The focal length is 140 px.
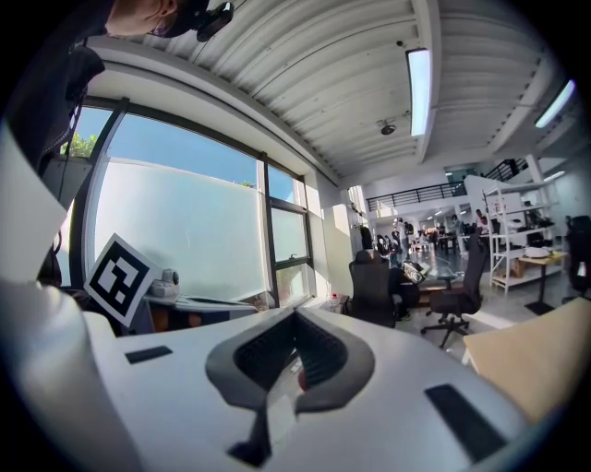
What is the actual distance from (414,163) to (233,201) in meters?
3.22

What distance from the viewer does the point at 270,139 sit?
55.77 inches

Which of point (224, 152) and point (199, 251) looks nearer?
point (199, 251)

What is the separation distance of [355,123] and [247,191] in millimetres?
1696

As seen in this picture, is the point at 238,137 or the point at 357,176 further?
the point at 357,176

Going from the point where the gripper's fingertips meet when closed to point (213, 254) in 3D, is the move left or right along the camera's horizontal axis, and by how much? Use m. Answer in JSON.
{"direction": "left", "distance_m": 0.733}

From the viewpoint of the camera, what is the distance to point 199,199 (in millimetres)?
1058

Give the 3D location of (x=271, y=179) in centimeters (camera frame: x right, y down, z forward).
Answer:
(-36.1, -82.3, 185.1)

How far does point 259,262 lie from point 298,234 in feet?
2.70

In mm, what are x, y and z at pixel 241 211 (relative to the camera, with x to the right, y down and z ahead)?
(-588, -281, 1411)

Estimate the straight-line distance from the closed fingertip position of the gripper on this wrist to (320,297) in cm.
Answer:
227.5

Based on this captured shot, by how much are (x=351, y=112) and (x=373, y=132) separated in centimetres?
56.3

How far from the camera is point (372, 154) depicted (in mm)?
2166

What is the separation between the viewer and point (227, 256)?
1241mm

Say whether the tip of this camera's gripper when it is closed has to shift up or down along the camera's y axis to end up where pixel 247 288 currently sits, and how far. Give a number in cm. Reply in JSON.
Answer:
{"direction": "down", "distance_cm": 47.1}

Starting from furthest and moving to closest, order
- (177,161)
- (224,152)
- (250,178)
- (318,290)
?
(318,290) > (250,178) > (224,152) > (177,161)

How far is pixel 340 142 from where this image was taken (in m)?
1.88

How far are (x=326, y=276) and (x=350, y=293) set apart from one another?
0.45m

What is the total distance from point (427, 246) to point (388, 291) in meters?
4.28

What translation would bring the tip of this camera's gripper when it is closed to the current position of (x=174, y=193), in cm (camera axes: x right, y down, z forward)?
(-98.2, -41.6, 77.6)

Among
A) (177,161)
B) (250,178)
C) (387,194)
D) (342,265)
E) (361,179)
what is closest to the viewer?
(177,161)

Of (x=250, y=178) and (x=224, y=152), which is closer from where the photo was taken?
(x=224, y=152)

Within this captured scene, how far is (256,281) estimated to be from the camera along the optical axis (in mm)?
1468

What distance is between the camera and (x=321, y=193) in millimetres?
2305

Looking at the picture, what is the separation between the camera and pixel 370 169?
260.6cm

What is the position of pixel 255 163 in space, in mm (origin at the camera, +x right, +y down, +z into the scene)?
(-530, -952, 1621)

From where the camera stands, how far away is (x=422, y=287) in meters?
2.01
